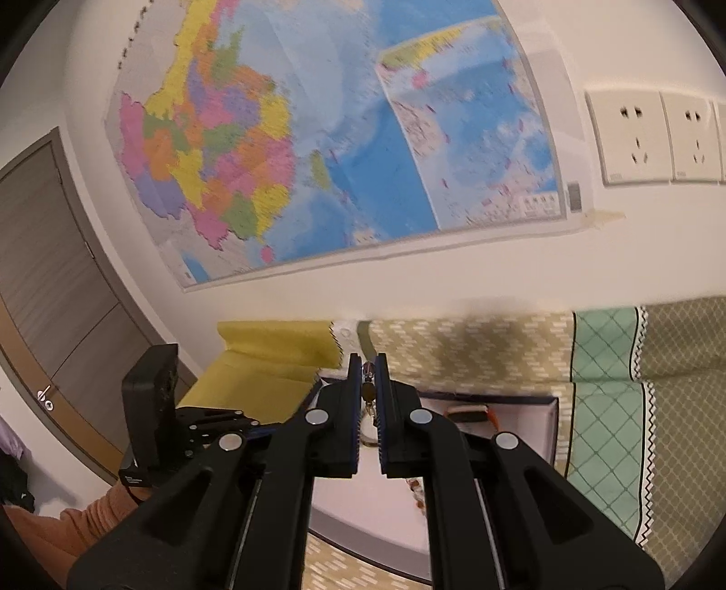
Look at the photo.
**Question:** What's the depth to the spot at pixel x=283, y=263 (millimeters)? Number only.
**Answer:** 429

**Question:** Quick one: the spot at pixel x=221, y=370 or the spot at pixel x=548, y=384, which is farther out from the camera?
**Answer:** spot at pixel x=221, y=370

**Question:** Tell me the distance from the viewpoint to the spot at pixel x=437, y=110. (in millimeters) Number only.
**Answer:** 205

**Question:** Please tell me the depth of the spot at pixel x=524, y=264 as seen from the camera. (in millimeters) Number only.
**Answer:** 258

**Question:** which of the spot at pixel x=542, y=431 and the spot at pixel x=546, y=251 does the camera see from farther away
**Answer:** spot at pixel x=546, y=251

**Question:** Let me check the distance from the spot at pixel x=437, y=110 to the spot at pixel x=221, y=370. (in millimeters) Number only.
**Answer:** 628

